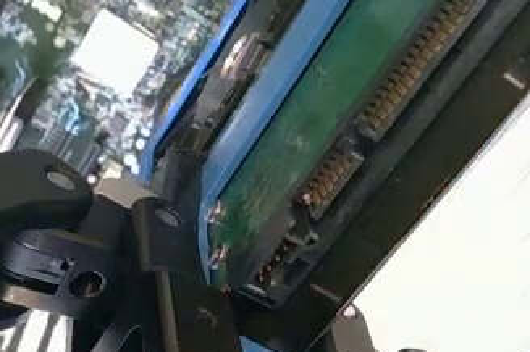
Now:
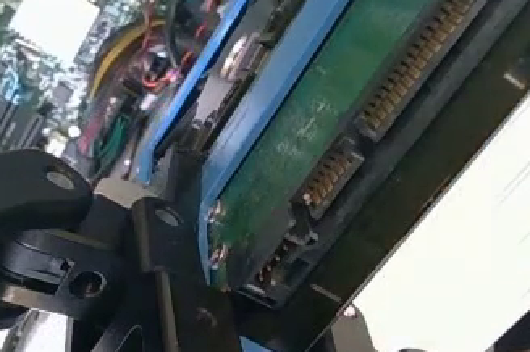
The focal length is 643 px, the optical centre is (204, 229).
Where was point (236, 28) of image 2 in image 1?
on the gripper
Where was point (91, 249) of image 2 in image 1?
on the gripper
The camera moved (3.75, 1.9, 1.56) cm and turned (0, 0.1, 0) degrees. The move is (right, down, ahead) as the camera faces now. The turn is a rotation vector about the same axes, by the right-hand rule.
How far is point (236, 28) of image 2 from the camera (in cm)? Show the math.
In image 1: it moves with the camera, so can't triangulate
Estimated depth ≈ 16.8 cm
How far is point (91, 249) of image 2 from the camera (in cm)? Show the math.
In image 1: it moves with the camera, so can't triangulate
Estimated depth ≈ 10.6 cm
